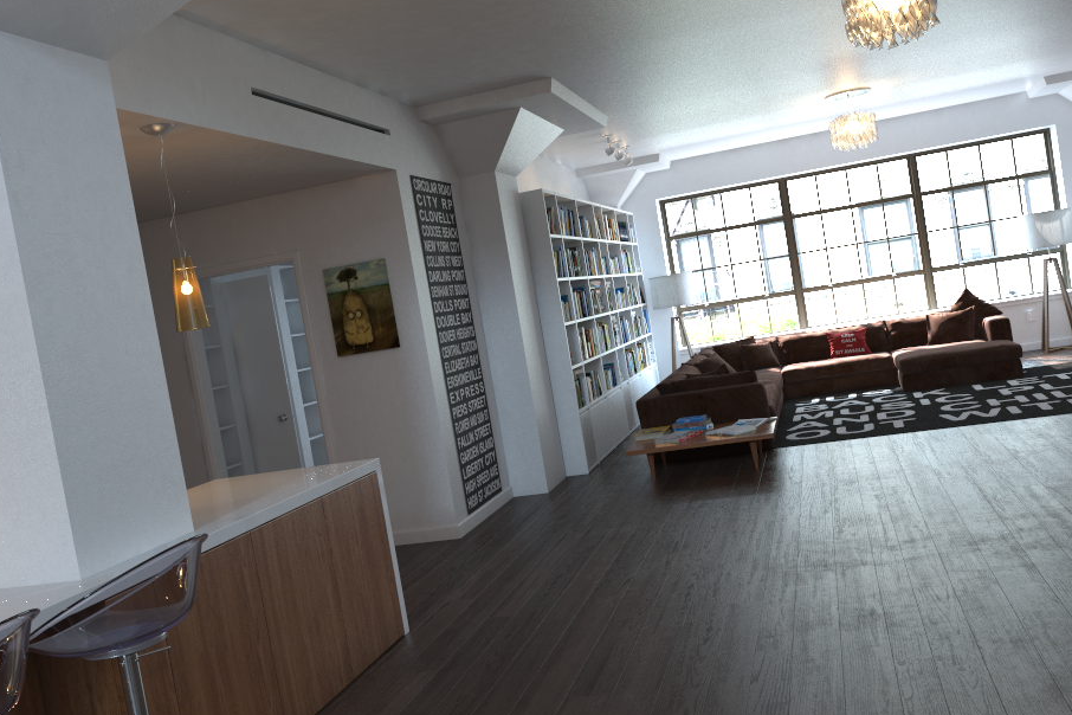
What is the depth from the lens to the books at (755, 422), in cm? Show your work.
Opposite edges: (735, 424), (776, 420)
Real span across the line of sight ≈ 32.8 cm
Span in the image = √((776 − 735)² + (424 − 420)²) = 41 px
Focal length ≈ 1050 px
Depth = focal length × real span ÷ span in the image = 1050 × 32.8 ÷ 41 = 840.0 cm
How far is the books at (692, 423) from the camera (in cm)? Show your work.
Opposite edges: (672, 426), (712, 423)
Real span across the line of sight ≈ 32.7 cm
Span in the image = √((712 − 672)² + (426 − 423)²) = 40 px
Depth = focal length × real span ÷ span in the image = 1050 × 32.7 ÷ 40 = 858.4 cm
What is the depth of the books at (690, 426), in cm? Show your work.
Opposite edges: (672, 428), (712, 423)
Real span across the line of sight ≈ 33.0 cm
Span in the image = √((712 − 672)² + (428 − 423)²) = 40 px
Depth = focal length × real span ÷ span in the image = 1050 × 33.0 ÷ 40 = 866.2 cm
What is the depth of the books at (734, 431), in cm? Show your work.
Opposite edges: (705, 434), (757, 426)
Real span across the line of sight ≈ 39.9 cm
Span in the image = √((757 − 705)² + (434 − 426)²) = 53 px
Depth = focal length × real span ÷ span in the image = 1050 × 39.9 ÷ 53 = 790.5 cm
